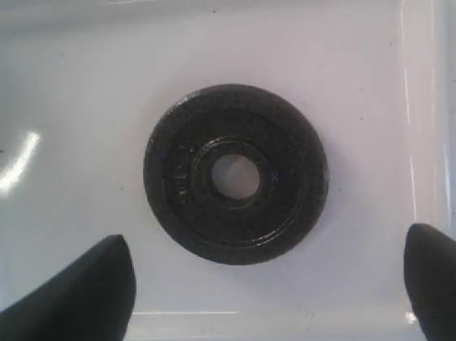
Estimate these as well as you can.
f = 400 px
- will need to grip the plate at pixel 288,206, how wide is it
- 0.093 m
